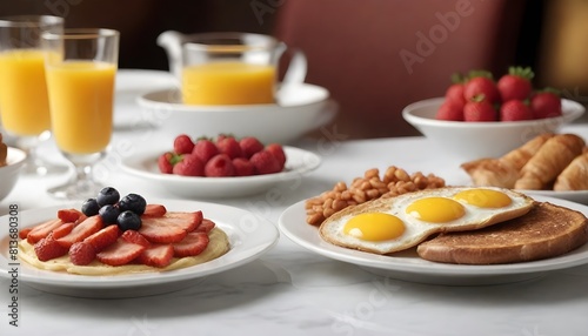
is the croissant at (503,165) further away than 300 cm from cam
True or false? false
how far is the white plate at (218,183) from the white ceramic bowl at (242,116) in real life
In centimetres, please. roughly 25.0 cm
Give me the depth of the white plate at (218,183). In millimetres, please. roughly 1469 mm
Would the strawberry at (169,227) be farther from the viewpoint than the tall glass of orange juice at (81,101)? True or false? false
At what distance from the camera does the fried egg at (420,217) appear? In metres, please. roughly 1.232 m
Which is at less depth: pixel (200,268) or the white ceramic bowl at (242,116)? pixel (200,268)
